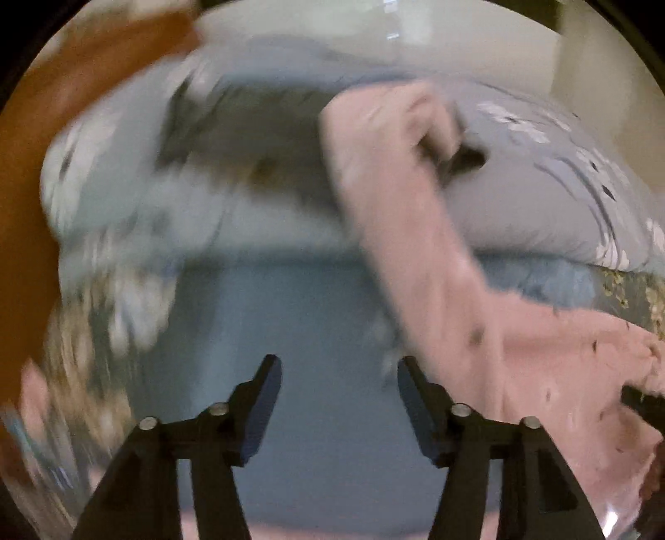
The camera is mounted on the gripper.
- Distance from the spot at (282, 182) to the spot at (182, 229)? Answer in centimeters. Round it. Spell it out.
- fifteen centimetres
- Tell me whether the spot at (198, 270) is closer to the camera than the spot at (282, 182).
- no
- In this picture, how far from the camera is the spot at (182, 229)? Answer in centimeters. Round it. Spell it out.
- twenty-eight centimetres
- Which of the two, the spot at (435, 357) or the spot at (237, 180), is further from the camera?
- the spot at (237, 180)
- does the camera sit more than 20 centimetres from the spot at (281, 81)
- yes
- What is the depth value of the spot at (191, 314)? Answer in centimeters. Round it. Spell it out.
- twenty-nine centimetres
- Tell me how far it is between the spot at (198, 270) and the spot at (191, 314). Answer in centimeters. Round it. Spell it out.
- seven centimetres
